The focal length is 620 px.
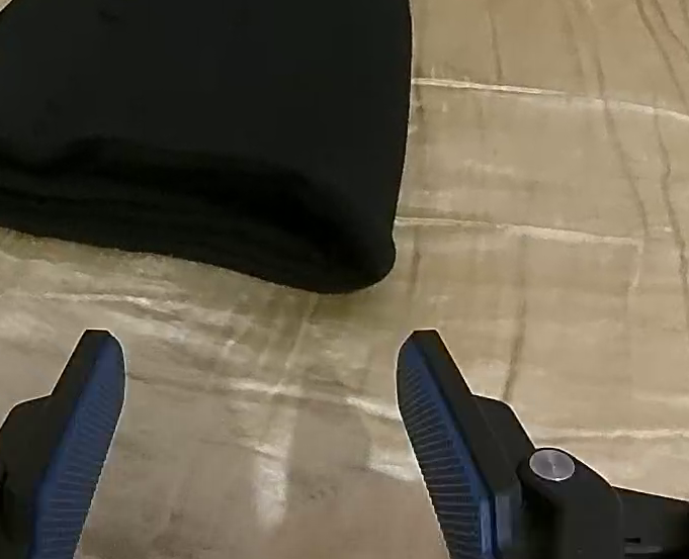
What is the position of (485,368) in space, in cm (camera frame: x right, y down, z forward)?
(4.0, 2.6, 17.3)

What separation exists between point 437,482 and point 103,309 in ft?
0.401

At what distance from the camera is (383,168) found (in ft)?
0.592

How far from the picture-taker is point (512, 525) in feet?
0.252

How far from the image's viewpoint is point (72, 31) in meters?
0.225

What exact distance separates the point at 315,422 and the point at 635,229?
0.423 feet

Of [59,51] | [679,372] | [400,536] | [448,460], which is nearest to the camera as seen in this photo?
[448,460]

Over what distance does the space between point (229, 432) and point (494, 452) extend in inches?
3.54

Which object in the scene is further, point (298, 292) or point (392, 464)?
point (298, 292)

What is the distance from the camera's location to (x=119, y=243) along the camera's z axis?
0.191 meters

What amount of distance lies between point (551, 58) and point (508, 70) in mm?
25

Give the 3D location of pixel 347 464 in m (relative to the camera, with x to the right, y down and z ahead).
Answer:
(0.002, 0.048, 0.156)

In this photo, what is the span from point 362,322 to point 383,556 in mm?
69

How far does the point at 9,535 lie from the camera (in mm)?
67

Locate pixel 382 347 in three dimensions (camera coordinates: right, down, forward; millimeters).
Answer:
(11, 19, 178)

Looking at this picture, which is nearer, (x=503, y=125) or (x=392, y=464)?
(x=392, y=464)

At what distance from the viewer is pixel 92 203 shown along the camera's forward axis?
187mm

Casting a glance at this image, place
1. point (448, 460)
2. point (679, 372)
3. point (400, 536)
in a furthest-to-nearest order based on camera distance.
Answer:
point (679, 372) → point (400, 536) → point (448, 460)

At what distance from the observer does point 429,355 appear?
111mm

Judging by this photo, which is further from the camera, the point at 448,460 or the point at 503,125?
the point at 503,125

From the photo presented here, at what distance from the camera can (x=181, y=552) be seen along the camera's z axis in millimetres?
139

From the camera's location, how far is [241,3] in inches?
9.14

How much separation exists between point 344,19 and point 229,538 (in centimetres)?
18.5
